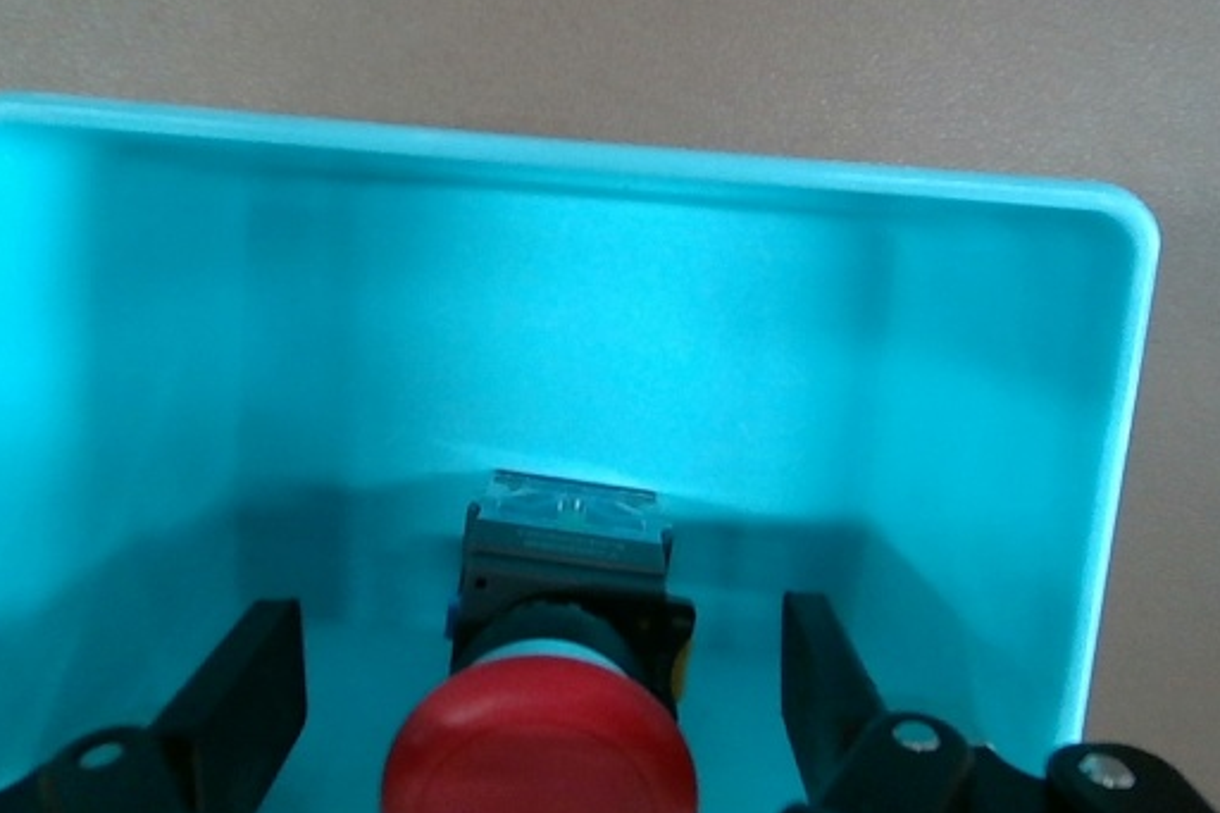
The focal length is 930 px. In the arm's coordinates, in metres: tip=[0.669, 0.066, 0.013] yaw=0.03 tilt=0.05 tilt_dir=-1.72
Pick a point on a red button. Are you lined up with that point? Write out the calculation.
Red button: at (534, 745)
Spot straight below the gripper: (552, 574)
Gap right in the image: about 0.004 m
Gap up in the image: about 0.018 m, ignoring height (the point only appears below the landing spot because of the viewpoint)
Image right, in the arm's axes = (cos(yaw), sin(yaw)) = (cos(0.03), sin(0.03)) = (1.000, 0.030)
Image up, in the arm's axes = (-sin(yaw), cos(yaw)) = (-0.030, 1.000)
Move = gap right * image right + gap up * image up = 0.004 * (1.000, 0.030) + 0.018 * (-0.030, 1.000) = (0.003, 0.018) m
New position = tip + move = (0.669, 0.066) + (0.003, 0.018) = (0.672, 0.084) m
Distance to move = sqrt(0.003^2 + 0.018^2) = 0.018 m
Lined up (within 0.02 m)? 0.018 < 0.02, so yes
